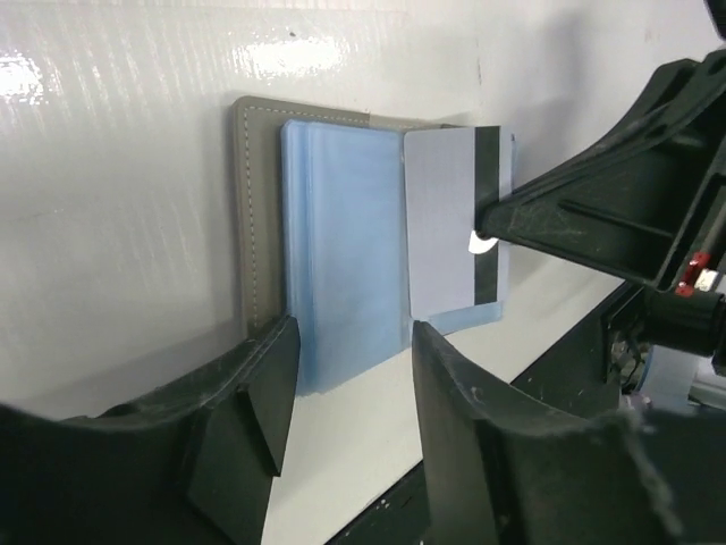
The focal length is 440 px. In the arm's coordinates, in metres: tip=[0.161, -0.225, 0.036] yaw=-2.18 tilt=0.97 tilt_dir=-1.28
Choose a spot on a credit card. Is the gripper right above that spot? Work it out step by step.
Credit card: at (454, 221)
Where the gripper would land: (314, 310)
Error right in the image ≈ 0.072 m
Error up in the image ≈ 0.031 m
Image right, in the arm's axes = (cos(yaw), sin(yaw)) = (cos(-2.18), sin(-2.18)) = (-0.572, -0.820)
Image up, in the arm's axes = (-sin(yaw), cos(yaw)) = (0.820, -0.572)
Move = error right × image right + error up × image up = 0.072 × (-0.572, -0.820) + 0.031 × (0.820, -0.572) = (-0.016, -0.077) m
Target = tip + move = (0.161, -0.225) + (-0.016, -0.077) = (0.145, -0.302) m
Length of the move = √((-0.016)² + (-0.077)²) = 0.079 m
Lined up (within 0.02 m)? 0.079 ≥ 0.02, so no
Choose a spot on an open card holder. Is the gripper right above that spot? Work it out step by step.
Open card holder: at (339, 250)
Where the gripper would land: (314, 310)
Error right in the image ≈ 0.012 m
Error up in the image ≈ 0.022 m
Image right, in the arm's axes = (cos(yaw), sin(yaw)) = (cos(-2.18), sin(-2.18)) = (-0.572, -0.820)
Image up, in the arm's axes = (-sin(yaw), cos(yaw)) = (0.820, -0.572)
Move = error right × image right + error up × image up = 0.012 × (-0.572, -0.820) + 0.022 × (0.820, -0.572) = (0.011, -0.022) m
Target = tip + move = (0.161, -0.225) + (0.011, -0.022) = (0.172, -0.247) m
Length of the move = √(0.011² + (-0.022)²) = 0.025 m
Lined up (within 0.02 m)? 0.025 ≥ 0.02, so no
